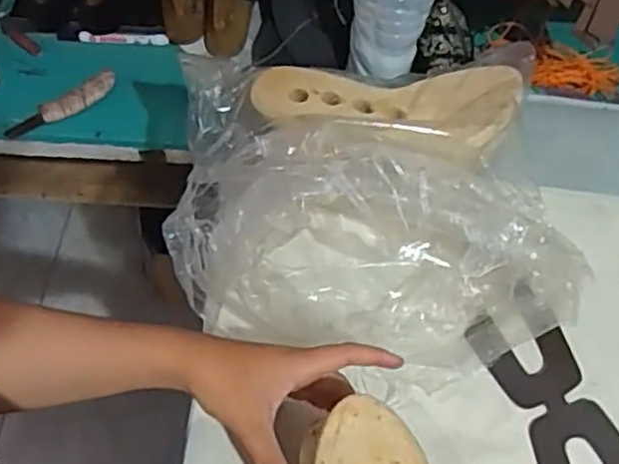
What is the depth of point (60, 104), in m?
0.845
